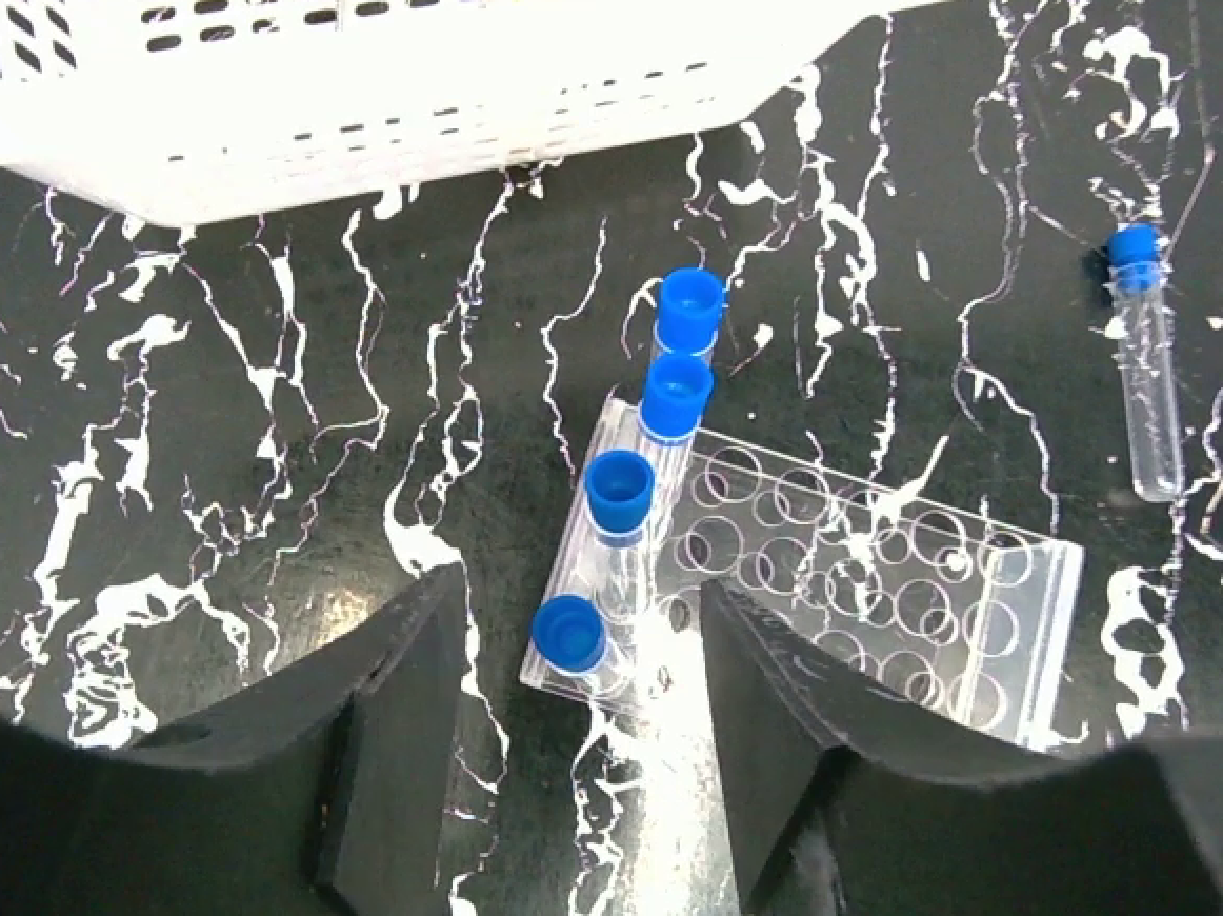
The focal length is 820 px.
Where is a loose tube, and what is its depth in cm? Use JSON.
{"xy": [1146, 377], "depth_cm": 26.3}
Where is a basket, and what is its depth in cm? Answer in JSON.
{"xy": [451, 102], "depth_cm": 14.6}
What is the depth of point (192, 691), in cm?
22.2
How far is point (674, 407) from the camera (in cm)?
15.5
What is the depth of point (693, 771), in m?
0.231
